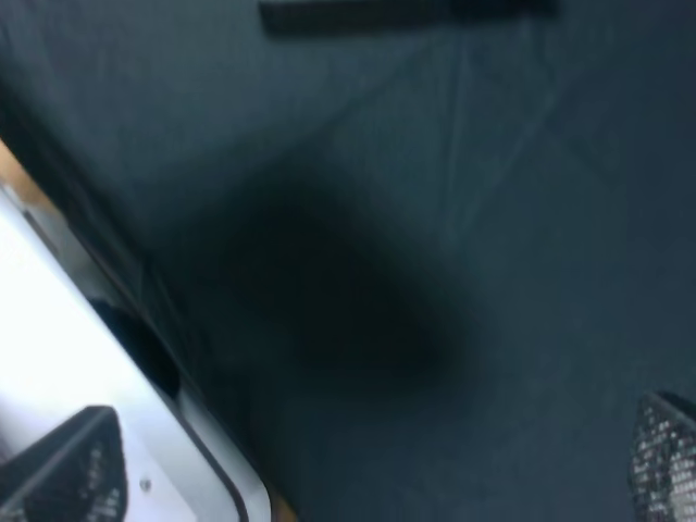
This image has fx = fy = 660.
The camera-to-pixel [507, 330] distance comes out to 35.8 cm.
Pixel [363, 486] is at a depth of 33.6 cm.
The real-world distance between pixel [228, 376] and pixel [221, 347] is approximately 1.6 cm.
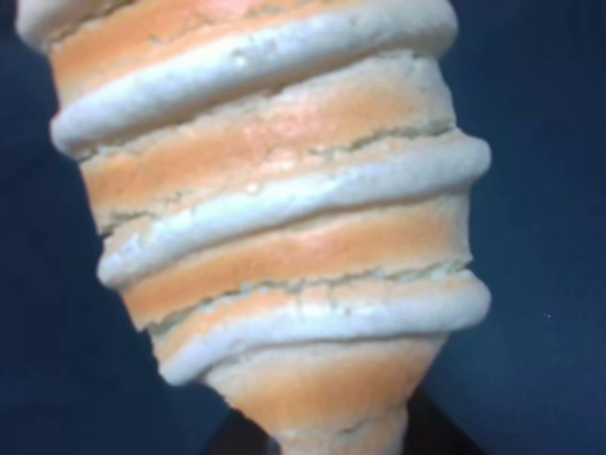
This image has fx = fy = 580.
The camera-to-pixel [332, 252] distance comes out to 7.6 cm.
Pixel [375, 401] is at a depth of 8.3 cm.
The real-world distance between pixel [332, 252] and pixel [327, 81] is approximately 2.2 cm.
